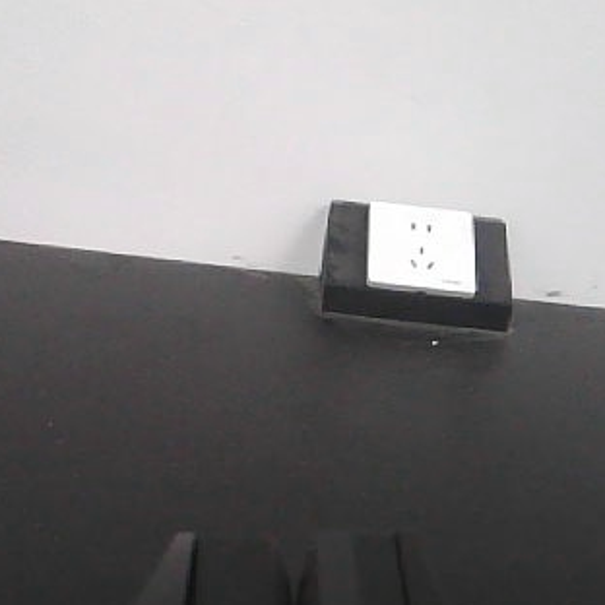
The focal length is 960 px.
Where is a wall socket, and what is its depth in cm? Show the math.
Position in the image: (419, 249)
Edge pixels: (366, 243), (474, 255)
Size in the image = √((474 - 366)² + (255 - 243)²) = 109 px
True size ≈ 8.6 cm
Depth = focal length · true size / size in the image = 960 · 8.6 / 109 = 75.7 cm
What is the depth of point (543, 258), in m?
0.814
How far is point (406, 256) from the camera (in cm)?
74.8
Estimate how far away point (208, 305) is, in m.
0.714
